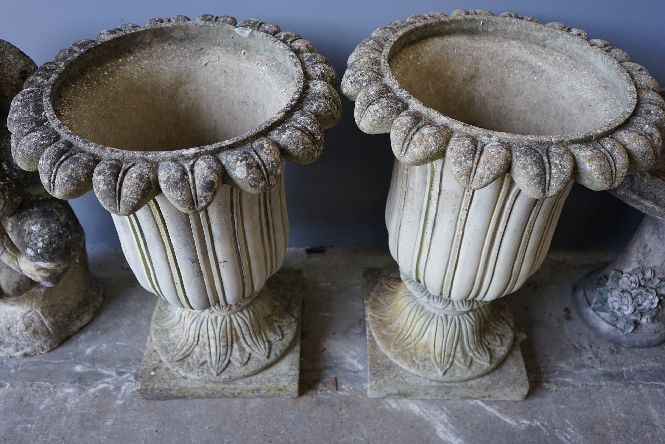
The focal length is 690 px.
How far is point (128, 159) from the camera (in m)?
0.970
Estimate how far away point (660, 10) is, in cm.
131.6
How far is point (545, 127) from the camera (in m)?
1.281
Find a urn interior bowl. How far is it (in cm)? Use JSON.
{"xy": [176, 88], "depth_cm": 128.1}
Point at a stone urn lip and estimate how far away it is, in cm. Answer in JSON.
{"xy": [191, 163], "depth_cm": 95.9}
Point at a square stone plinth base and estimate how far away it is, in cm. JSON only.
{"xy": [237, 388], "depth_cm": 138.2}
